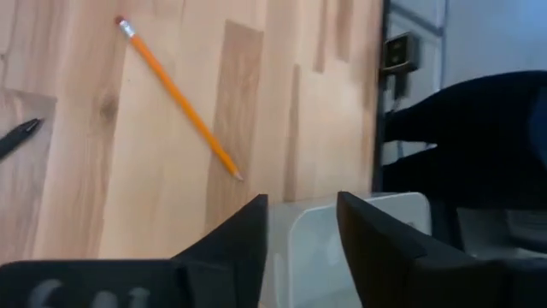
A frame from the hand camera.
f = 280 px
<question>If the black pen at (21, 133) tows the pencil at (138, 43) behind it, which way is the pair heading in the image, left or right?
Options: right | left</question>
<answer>left</answer>
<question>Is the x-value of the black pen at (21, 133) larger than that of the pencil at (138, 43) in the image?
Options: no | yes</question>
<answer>no</answer>
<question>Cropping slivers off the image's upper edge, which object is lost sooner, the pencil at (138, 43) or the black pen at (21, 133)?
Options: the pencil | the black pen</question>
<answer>the pencil</answer>
